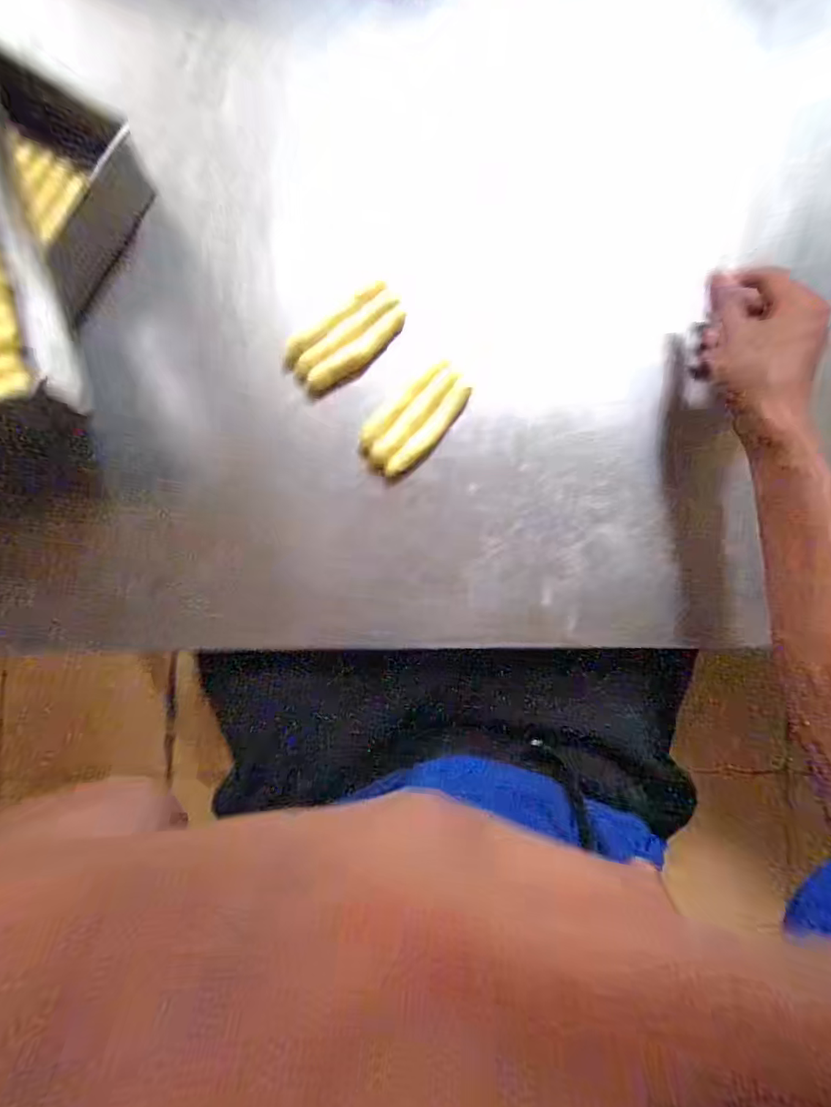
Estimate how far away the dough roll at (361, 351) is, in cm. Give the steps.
Edge pixels: (307, 391), (405, 319)
Physical size ≈ 10.1 cm
Size in the image = √((405 - 307)² + (391 - 319)²) = 122 px
Focal length ≈ 490 px
Distance = focal length · physical size / size in the image = 490 · 10.1 / 122 = 40.6 cm
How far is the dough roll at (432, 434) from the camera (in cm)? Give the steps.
Edge pixels: (469, 385), (390, 479)
Physical size ≈ 10.2 cm
Size in the image = √((469 - 390)² + (479 - 385)²) = 123 px
Distance = focal length · physical size / size in the image = 490 · 10.2 / 123 = 40.6 cm
